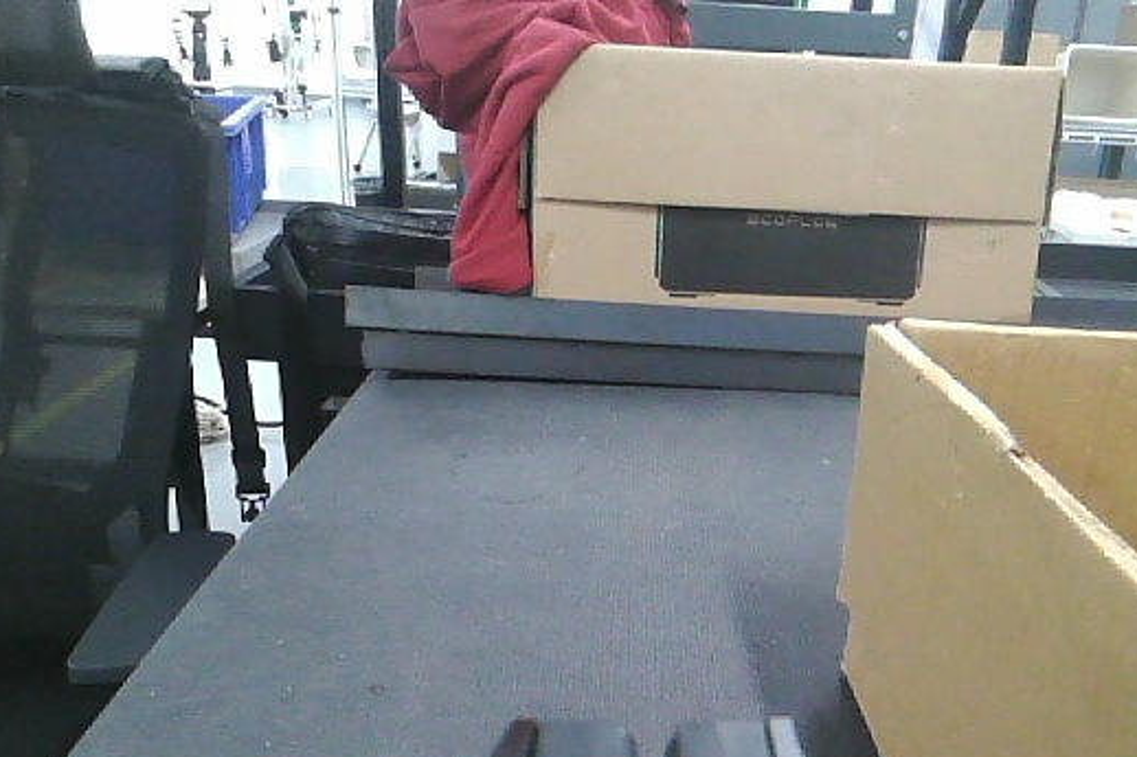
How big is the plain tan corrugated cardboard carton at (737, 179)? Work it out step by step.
True size ≈ 44.6 cm
Edge pixels: (533, 169), (1044, 195)
Size in the image = √((1044 − 533)² + (195 − 169)²) = 512 px
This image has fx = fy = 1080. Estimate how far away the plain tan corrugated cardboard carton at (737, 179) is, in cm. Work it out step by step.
Depth = focal length × true size / size in the image = 1080 × 44.6 / 512 = 94.1 cm
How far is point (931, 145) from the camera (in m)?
0.94
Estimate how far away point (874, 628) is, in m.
0.51
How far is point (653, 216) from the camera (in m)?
0.94
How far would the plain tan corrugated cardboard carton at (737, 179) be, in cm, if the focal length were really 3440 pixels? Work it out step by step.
Depth = focal length × true size / size in the image = 3440 × 44.6 / 512 = 299.7 cm
